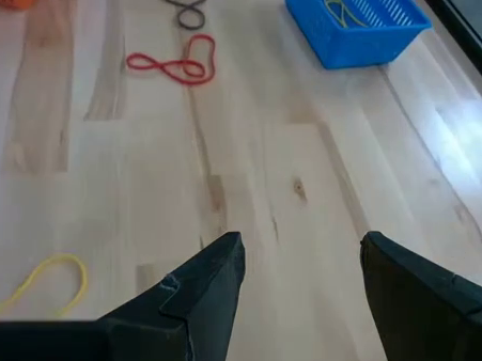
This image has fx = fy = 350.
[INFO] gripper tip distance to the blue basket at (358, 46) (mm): 296
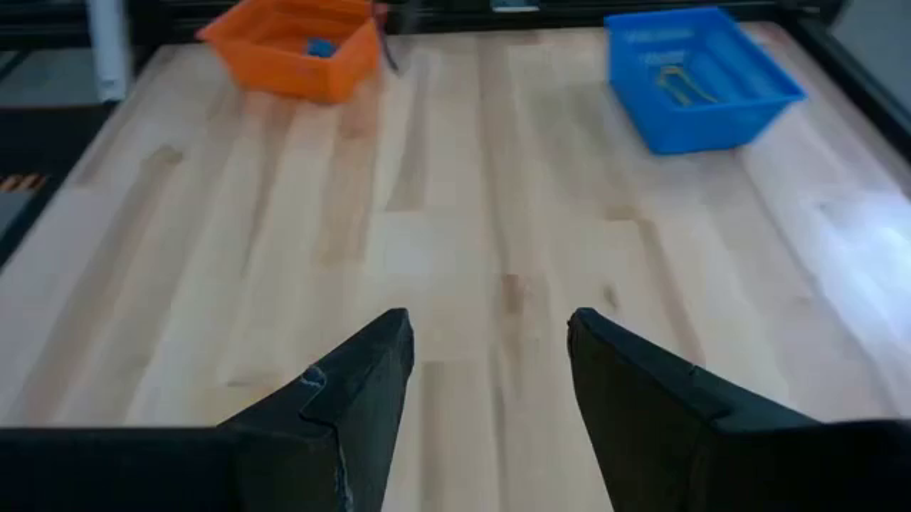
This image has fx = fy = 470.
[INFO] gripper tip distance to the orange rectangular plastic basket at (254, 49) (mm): 429
